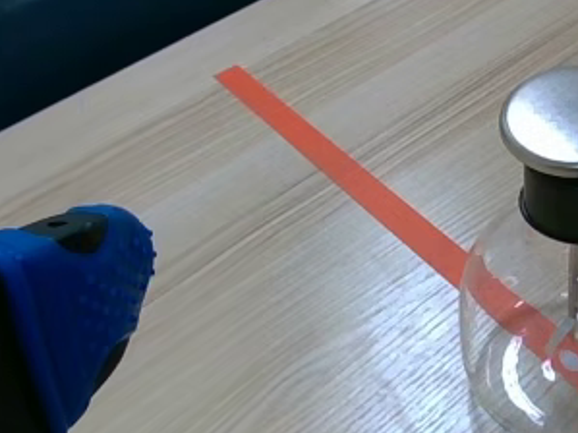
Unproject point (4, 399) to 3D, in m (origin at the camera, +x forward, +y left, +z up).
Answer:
(0.088, 0.031, -0.020)

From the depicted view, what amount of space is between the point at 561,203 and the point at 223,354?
205 millimetres

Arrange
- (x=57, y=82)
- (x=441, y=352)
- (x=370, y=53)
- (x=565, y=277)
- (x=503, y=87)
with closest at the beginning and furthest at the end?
(x=565, y=277)
(x=441, y=352)
(x=503, y=87)
(x=370, y=53)
(x=57, y=82)

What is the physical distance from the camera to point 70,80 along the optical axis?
594 mm

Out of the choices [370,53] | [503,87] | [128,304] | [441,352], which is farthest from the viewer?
[370,53]

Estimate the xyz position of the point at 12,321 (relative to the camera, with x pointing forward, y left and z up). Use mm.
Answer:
(88, 30, -12)

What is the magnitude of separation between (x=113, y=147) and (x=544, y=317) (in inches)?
13.24

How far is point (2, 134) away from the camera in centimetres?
55.6

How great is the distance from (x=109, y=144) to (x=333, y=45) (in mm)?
169

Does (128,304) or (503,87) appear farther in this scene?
(503,87)

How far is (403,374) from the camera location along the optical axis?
1.160ft

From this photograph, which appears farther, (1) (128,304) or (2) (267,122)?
(2) (267,122)

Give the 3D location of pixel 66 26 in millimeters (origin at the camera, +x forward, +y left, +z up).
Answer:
(588, 163, 142)

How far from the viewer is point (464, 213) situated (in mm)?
412

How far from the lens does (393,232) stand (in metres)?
0.41

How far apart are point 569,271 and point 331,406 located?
14.3cm

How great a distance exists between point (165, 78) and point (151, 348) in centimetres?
23.3

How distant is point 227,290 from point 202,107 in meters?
0.16

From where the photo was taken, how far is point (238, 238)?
436 mm

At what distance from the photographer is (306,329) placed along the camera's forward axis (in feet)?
1.26

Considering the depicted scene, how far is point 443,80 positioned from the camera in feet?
1.62

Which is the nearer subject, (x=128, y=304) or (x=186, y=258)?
(x=128, y=304)

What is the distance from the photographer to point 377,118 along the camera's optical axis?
1.579 feet
